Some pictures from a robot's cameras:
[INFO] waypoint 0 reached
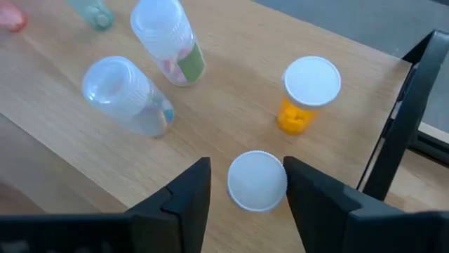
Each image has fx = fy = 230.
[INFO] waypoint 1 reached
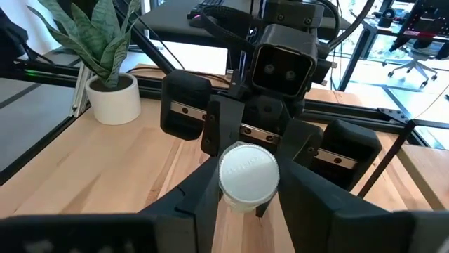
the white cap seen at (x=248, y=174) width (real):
27 mm
